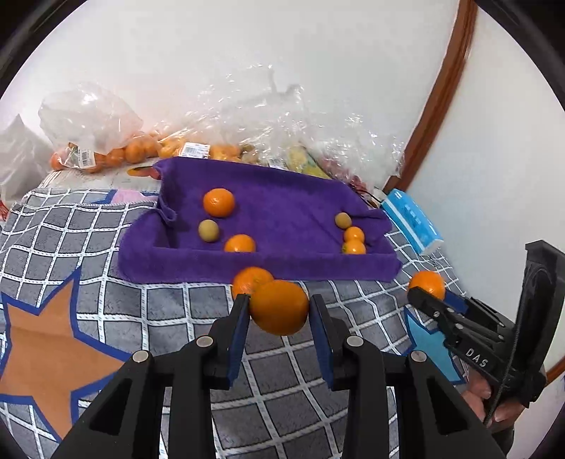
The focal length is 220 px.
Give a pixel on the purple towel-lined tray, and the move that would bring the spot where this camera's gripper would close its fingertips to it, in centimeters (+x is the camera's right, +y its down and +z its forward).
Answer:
[283, 198], offset (0.7, -11.5, 23.4)

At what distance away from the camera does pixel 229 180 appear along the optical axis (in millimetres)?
337

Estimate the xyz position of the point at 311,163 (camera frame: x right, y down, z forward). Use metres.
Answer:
(0.068, -0.170, 0.426)

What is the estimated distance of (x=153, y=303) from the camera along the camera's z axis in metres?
0.168

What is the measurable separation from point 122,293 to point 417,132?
83.1 cm

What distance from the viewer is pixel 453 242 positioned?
0.497m

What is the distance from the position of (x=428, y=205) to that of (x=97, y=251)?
80.7 centimetres

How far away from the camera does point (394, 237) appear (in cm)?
40.1

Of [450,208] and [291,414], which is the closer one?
[291,414]

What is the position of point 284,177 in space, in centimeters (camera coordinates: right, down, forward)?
(1.0, -12.1, 37.7)

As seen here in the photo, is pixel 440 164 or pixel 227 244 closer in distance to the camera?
pixel 227 244

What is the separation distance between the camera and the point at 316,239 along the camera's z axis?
0.311 metres

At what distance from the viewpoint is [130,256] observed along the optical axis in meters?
0.163

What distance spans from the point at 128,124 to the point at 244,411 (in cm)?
40.3

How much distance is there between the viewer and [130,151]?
300mm

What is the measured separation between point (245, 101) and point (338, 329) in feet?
1.390

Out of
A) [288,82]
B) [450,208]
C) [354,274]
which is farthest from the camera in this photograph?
[450,208]

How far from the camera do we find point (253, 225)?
0.288 metres
